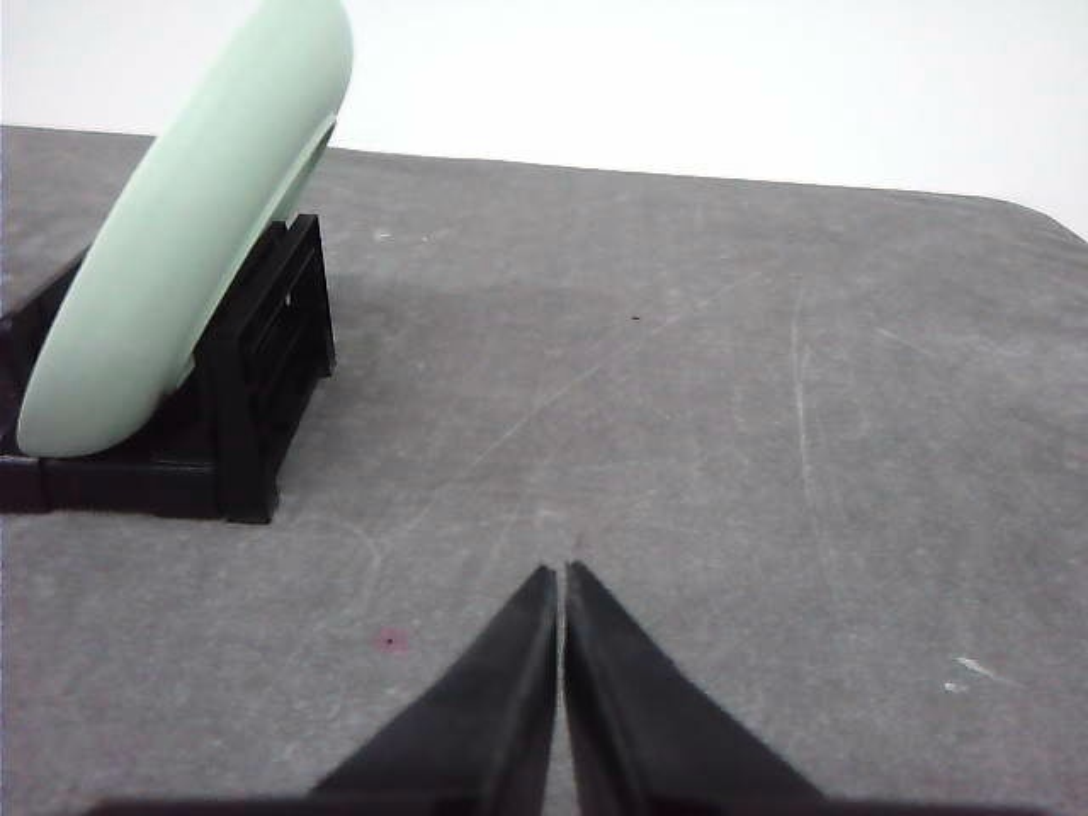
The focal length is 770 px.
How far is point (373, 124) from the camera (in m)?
0.671
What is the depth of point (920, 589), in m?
0.284
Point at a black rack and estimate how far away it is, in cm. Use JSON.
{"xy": [206, 459], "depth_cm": 28.0}
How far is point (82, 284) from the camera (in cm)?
20.4
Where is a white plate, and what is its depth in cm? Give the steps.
Position in the image: (228, 169)
Edges: (125, 190), (241, 264)
Size in pixels = √((241 − 125)² + (264 − 190)²) = 138 px
Real size ≈ 3.8 cm
Distance = focal length × real size ÷ size in pixels = 770 × 3.8 ÷ 138 = 21.2 cm
